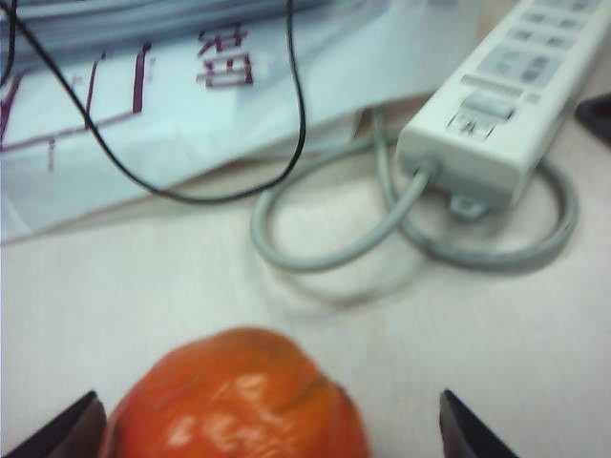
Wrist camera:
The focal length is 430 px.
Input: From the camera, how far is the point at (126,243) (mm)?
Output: The point at (126,243) sits about 236 millimetres away.
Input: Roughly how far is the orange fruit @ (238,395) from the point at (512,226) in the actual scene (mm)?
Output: The distance is about 175 millimetres.
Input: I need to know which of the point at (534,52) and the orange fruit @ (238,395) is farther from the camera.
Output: The point at (534,52) is the farther one.
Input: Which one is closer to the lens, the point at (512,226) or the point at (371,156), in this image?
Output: Pretty sure it's the point at (512,226).
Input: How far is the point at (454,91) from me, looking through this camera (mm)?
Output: Approximately 213 millimetres.
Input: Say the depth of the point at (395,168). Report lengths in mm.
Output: It's about 241 millimetres away.
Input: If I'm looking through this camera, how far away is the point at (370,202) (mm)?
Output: 233 millimetres.
